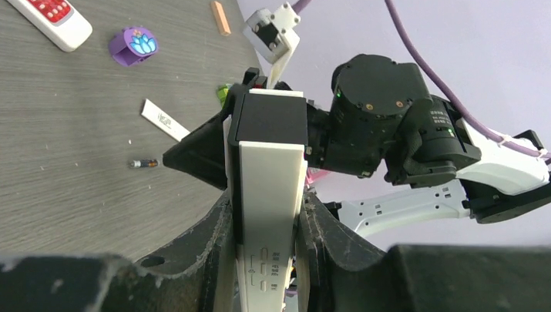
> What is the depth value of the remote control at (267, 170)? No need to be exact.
102 mm
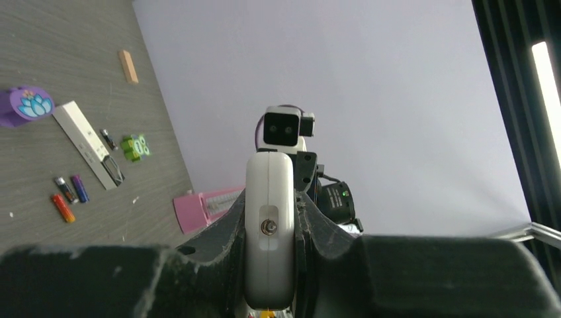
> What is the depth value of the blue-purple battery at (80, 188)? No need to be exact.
431 mm
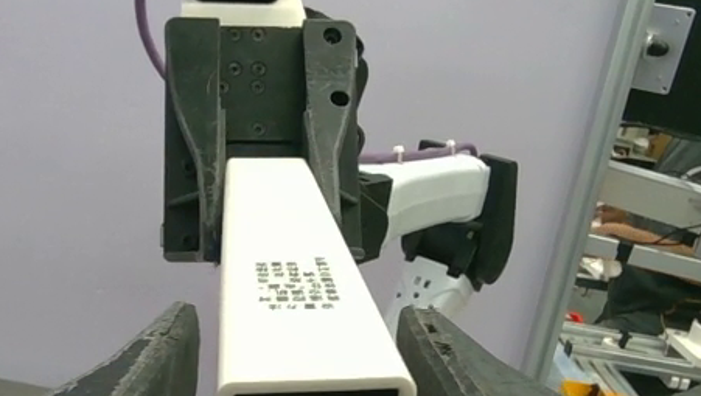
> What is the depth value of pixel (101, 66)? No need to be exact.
836 mm
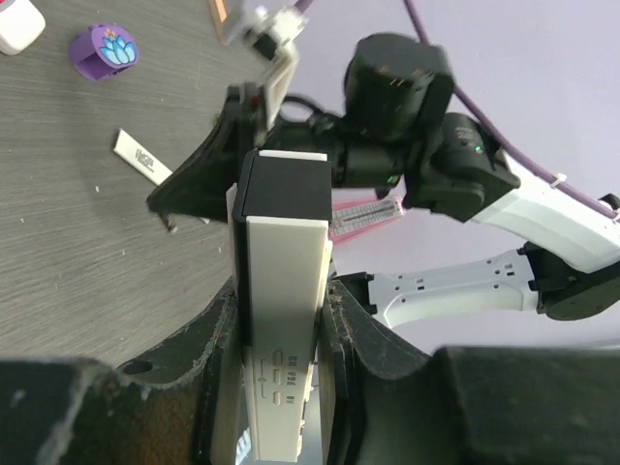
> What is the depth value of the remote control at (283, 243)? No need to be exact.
100 mm
